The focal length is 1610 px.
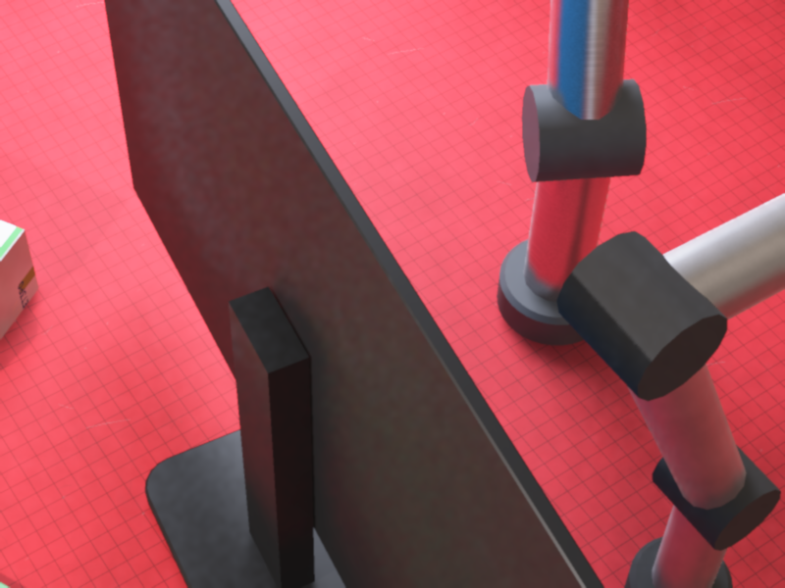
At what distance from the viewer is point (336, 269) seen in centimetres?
78.4

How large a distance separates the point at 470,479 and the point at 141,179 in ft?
1.801

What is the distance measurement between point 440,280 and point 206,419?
22.2cm

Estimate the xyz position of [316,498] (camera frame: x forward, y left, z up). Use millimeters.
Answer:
(1014, 48, -129)

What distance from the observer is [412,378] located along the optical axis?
731 millimetres

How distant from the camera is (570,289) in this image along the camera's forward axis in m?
0.735

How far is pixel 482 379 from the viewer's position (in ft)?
4.020

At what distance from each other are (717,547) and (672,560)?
67mm

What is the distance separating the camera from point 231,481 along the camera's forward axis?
1154 millimetres

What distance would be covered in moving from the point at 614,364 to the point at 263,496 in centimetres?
36.7

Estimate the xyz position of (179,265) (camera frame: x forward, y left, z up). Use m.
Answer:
(1.164, 0.154, 0.021)

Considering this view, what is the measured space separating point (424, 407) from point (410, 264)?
0.566 metres

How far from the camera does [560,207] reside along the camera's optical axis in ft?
3.747

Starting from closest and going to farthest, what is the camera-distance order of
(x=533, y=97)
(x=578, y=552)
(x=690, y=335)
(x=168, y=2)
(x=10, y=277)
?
1. (x=578, y=552)
2. (x=690, y=335)
3. (x=168, y=2)
4. (x=533, y=97)
5. (x=10, y=277)

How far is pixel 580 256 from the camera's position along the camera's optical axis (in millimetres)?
1187

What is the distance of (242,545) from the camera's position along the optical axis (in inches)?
44.23

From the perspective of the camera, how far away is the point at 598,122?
1.080m

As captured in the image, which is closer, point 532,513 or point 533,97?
point 532,513

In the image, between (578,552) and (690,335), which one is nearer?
(578,552)

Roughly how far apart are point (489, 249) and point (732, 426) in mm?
243

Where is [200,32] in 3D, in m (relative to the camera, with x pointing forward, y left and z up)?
(0.864, 0.103, 0.140)

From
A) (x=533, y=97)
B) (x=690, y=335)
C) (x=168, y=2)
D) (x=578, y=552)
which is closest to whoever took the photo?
(x=578, y=552)

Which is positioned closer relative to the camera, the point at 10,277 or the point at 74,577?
the point at 74,577
